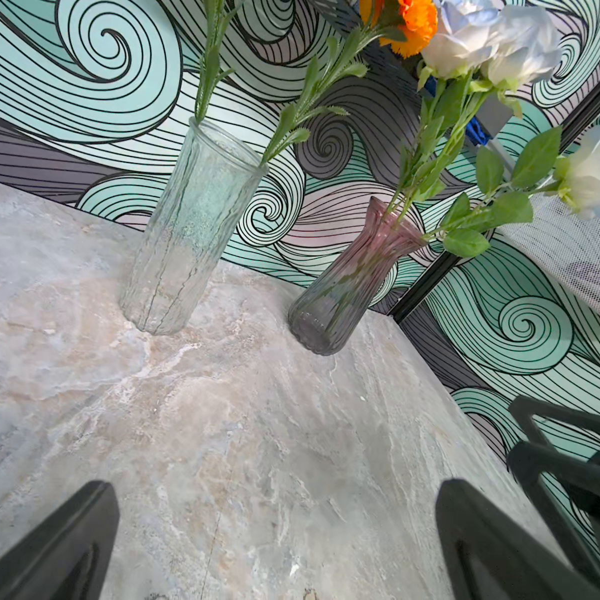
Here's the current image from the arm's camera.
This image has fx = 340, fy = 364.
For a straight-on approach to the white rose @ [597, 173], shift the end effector 0.317 m right and 0.048 m up.
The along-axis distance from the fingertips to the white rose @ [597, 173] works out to 0.288 m.
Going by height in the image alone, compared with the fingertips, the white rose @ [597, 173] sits higher.
